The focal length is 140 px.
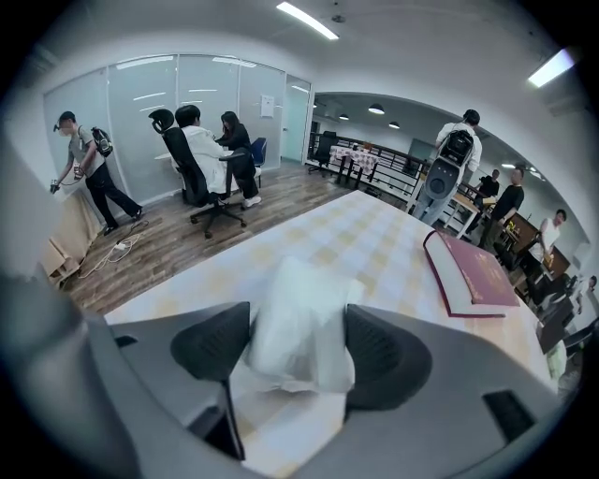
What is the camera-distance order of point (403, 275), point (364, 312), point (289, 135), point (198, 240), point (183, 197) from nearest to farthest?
point (364, 312) → point (403, 275) → point (198, 240) → point (183, 197) → point (289, 135)

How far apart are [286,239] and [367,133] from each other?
5076 millimetres

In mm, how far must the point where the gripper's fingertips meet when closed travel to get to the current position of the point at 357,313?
55

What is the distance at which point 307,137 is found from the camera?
3205mm

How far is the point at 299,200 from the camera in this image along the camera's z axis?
1922 millimetres

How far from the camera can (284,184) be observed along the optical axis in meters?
2.378

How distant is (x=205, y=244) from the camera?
3.793ft

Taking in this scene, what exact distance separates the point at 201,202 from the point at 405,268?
57.36 inches

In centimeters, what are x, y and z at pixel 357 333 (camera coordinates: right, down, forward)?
(3.4, 5.4, 6.8)

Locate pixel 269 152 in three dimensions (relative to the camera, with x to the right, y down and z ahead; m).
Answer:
(-0.694, -2.058, 3.010)

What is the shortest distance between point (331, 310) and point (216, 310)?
72mm

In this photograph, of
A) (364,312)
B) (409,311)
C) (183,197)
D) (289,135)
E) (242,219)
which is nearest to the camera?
(364,312)

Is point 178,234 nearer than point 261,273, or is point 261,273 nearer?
point 261,273

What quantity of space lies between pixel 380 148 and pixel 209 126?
343.9 centimetres

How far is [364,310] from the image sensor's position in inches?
2.92

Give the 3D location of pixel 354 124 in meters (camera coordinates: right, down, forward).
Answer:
(1.744, -3.560, 3.542)

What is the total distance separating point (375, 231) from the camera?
0.280 metres

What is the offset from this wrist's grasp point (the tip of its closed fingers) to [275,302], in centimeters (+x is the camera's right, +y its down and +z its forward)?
(-0.9, -0.9, -1.4)

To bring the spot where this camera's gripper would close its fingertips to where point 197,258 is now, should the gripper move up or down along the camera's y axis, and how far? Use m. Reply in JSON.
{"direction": "down", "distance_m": 0.113}

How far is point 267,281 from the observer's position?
0.168m

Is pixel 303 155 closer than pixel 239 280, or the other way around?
pixel 239 280

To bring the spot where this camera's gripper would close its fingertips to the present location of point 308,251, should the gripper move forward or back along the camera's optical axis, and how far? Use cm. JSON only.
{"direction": "forward", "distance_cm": 10.9}

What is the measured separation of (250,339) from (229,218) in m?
1.620

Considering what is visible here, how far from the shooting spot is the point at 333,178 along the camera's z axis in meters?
2.956

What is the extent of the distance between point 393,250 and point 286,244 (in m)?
0.201

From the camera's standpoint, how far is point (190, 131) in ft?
2.725

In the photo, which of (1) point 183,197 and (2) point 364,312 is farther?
(1) point 183,197
